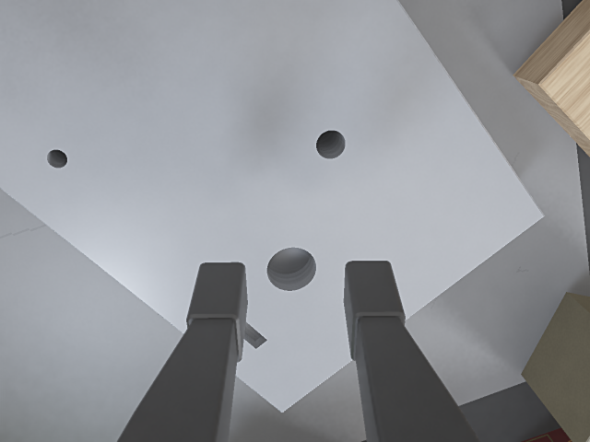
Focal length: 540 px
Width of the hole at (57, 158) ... 0.5 cm
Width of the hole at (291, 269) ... 1.4 cm
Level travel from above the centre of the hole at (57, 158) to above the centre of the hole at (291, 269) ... 6.8 cm
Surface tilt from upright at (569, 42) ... 0°
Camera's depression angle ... 64°
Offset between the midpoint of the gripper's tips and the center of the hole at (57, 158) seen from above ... 5.8 cm
